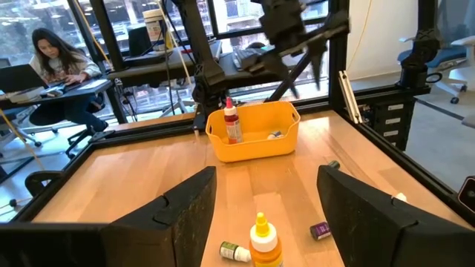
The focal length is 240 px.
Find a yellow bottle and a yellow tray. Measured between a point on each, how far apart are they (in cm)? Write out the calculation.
Yellow bottle: at (264, 244), depth ≈ 23.3 cm
Yellow tray: at (266, 118), depth ≈ 61.8 cm
Difference across the image ≈ 15.7 cm
Depth difference = 61.8 − 23.3 = 38.5 cm
Straight-line distance = √(difference across the image² + depth difference²) = √(15.7² + 38.5²) = 41.6 cm
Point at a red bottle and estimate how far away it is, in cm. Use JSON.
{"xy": [231, 118], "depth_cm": 53.5}
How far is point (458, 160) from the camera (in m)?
1.610
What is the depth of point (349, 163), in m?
0.478
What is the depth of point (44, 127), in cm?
320.6
